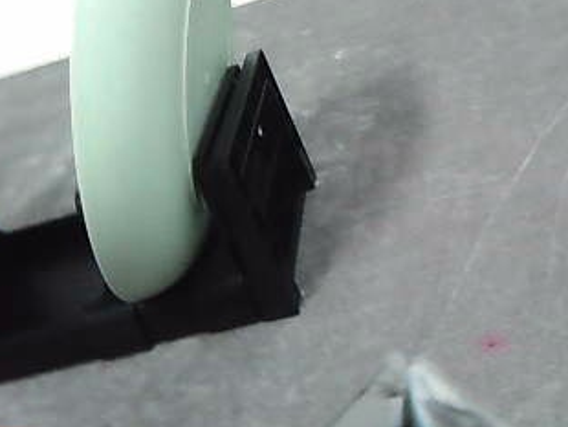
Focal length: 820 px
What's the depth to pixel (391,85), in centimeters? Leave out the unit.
52.3
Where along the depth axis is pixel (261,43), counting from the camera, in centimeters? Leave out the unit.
67.8
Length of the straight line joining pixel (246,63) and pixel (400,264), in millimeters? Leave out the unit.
127
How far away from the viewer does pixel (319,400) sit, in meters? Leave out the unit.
0.312
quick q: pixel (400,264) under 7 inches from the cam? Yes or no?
No.
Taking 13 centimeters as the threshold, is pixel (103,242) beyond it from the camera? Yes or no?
Yes.
